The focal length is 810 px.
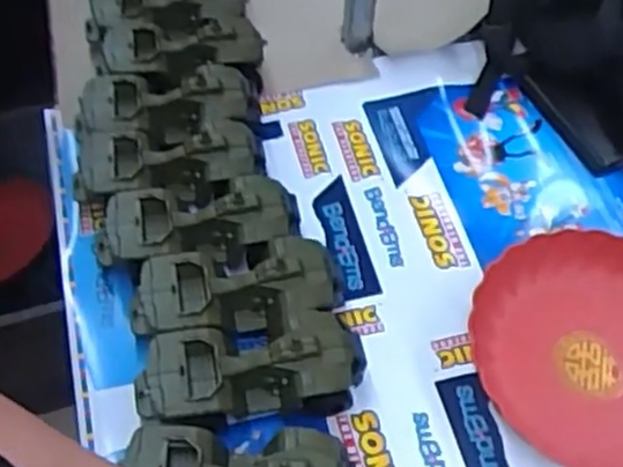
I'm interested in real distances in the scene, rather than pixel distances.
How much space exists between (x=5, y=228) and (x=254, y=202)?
2.439 ft

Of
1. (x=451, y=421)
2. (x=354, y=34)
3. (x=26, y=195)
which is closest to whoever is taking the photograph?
(x=451, y=421)

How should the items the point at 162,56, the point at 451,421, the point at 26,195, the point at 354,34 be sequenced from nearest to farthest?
the point at 451,421
the point at 162,56
the point at 354,34
the point at 26,195

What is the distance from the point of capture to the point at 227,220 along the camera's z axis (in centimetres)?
76.1

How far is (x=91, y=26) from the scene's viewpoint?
925 mm

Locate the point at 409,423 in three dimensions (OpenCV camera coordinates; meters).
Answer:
(0.088, 0.170, 0.725)

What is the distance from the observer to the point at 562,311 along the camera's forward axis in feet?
2.571

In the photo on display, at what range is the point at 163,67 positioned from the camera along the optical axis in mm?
866

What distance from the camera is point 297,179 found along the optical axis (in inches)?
34.21

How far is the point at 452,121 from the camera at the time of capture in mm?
926

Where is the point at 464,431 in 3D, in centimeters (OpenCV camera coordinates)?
(13.6, 17.6, 72.3)

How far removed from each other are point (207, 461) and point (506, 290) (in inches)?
13.15

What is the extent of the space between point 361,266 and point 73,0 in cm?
54.1

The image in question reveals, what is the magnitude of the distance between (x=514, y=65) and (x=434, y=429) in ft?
1.511

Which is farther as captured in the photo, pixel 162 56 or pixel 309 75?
pixel 309 75

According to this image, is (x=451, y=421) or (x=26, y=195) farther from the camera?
(x=26, y=195)

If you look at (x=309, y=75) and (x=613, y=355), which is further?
(x=309, y=75)

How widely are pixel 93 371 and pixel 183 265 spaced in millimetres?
130

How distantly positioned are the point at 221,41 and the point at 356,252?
0.907ft

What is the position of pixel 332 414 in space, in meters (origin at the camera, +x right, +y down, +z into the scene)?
(0.019, 0.162, 0.726)

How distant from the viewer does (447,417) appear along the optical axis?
0.734 metres

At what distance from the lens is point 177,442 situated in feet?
2.124

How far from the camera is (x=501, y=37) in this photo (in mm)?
952
